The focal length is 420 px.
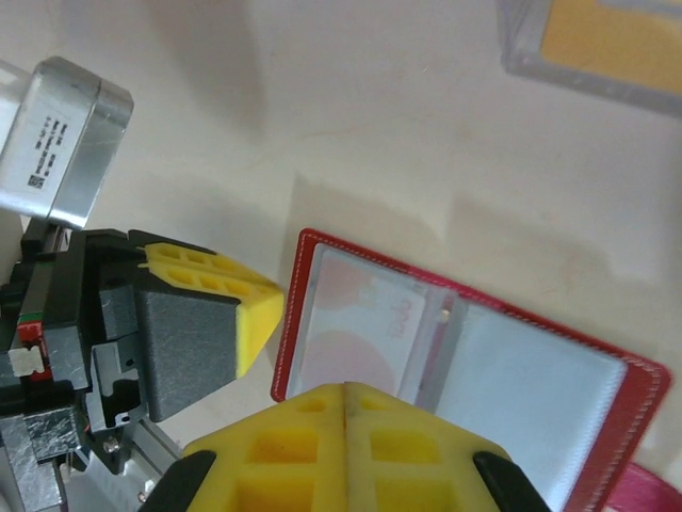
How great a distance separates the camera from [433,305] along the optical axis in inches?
6.98

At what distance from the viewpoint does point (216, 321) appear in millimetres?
159

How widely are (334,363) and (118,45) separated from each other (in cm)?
25.0

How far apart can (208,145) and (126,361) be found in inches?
5.45

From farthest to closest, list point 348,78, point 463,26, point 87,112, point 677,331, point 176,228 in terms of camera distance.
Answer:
point 176,228 > point 348,78 > point 463,26 > point 677,331 > point 87,112

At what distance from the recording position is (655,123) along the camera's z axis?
0.435ft

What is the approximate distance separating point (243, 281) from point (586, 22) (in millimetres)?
153

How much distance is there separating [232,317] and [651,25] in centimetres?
16.2

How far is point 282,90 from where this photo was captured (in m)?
0.210

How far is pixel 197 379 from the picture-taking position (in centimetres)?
16.5

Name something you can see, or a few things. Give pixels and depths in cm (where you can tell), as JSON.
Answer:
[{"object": "clear tray", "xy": [517, 48]}, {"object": "orange card", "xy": [613, 37], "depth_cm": 12.3}, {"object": "red-and-white credit card", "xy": [368, 320], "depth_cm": 19.4}]

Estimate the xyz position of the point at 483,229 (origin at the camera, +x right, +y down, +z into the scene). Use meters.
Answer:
(0.058, -0.011, 0.168)

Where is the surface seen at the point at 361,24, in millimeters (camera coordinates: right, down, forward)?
(10, -101, 182)

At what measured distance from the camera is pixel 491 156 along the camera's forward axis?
0.530ft

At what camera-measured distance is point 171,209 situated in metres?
0.273

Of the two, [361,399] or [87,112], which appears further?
[87,112]

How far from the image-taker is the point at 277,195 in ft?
0.729

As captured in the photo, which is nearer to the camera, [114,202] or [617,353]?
[617,353]
